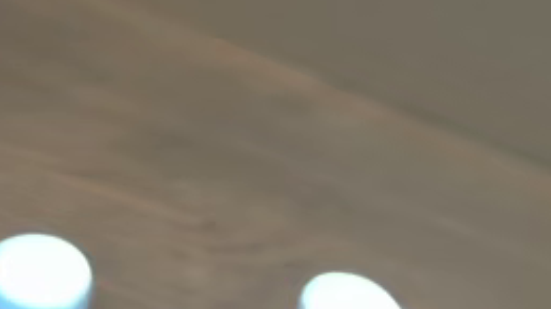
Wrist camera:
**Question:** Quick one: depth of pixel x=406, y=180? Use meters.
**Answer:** Approximately 0.550 meters.

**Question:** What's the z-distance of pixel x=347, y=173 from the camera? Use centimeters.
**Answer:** That's 53.1 centimeters.

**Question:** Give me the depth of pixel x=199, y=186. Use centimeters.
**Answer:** Looks like 46.8 centimeters.

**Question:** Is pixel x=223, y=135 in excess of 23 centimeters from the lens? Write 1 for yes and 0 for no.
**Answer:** 1

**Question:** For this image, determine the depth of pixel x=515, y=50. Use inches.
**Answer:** 23.4 inches.

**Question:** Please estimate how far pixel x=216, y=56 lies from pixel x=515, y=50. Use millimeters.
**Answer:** About 265 millimeters.

